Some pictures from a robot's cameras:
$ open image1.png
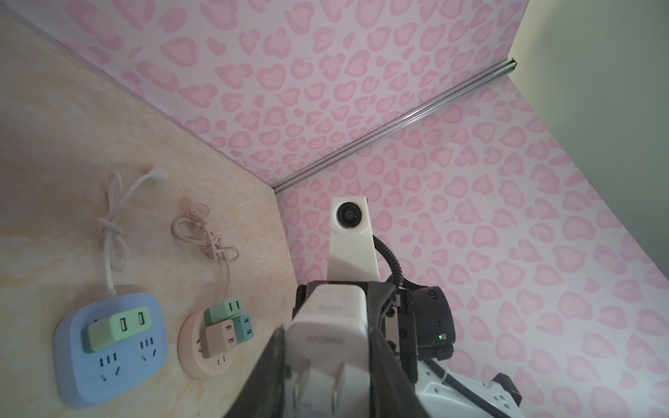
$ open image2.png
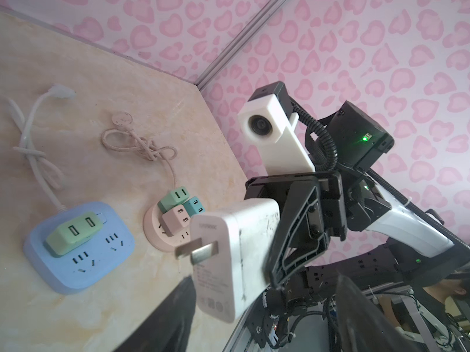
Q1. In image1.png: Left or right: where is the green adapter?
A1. Left

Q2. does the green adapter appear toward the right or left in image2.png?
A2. Left

